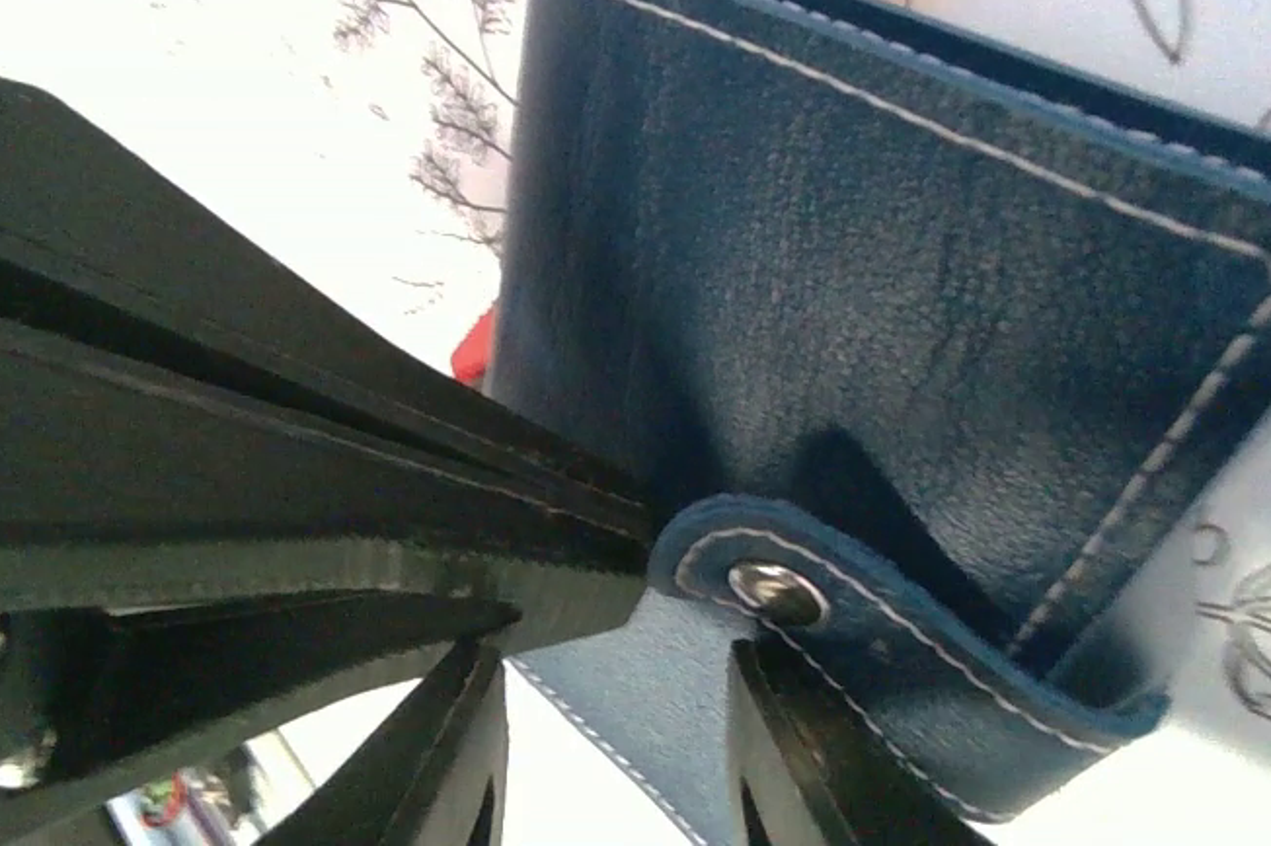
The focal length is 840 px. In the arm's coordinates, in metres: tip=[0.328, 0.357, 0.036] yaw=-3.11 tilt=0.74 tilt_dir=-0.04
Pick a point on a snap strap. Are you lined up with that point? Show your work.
Snap strap: at (776, 589)
Where the gripper would land if lowered vertically: (678, 645)
Offset right in the picture ~ 0.017 m
Offset up in the picture ~ 0.017 m
Picture right, in the arm's axes = (cos(yaw), sin(yaw)) = (cos(-3.11), sin(-3.11)) = (-1.000, -0.032)
Picture up, in the arm's axes = (-sin(yaw), cos(yaw)) = (0.032, -1.000)
Move = offset right * picture right + offset up * picture up = 0.017 * (-1.000, -0.032) + 0.017 * (0.032, -1.000) = (-0.016, -0.018) m
New position = tip + move = (0.328, 0.357) + (-0.016, -0.018) = (0.312, 0.339) m
Length of the move = sqrt((-0.016)**2 + (-0.018)**2) = 0.024 m
Lined up (within 0.02 m)? 0.024 >= 0.02, so no
